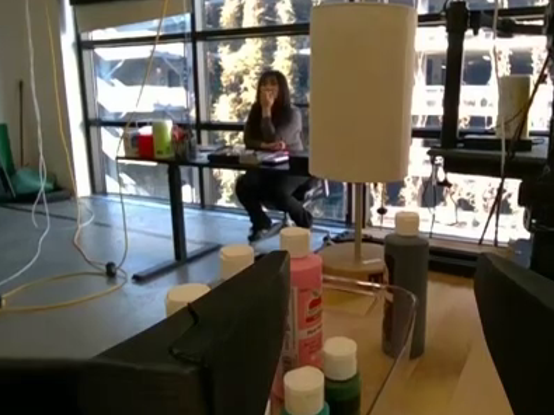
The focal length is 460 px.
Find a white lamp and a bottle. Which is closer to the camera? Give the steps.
White lamp: at (361, 31), depth ~ 60.6 cm
Bottle: at (406, 244), depth ~ 48.4 cm
Comparison: 48.4 < 60.6
Closer: bottle
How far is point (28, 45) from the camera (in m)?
4.235
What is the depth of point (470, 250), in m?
0.817
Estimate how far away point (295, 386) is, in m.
0.296
